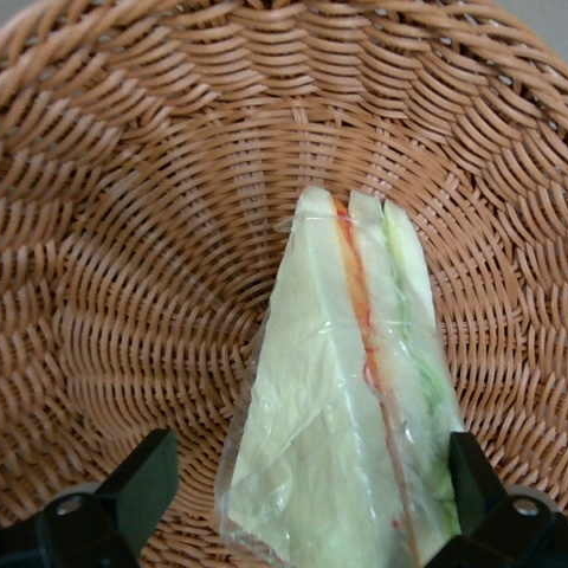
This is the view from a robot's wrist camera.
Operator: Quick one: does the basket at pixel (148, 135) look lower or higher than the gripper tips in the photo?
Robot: higher
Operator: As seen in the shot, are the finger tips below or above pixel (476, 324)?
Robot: below
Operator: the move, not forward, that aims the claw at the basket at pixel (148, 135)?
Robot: 71 millimeters left, 111 millimeters up
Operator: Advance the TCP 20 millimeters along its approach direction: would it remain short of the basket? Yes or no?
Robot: yes
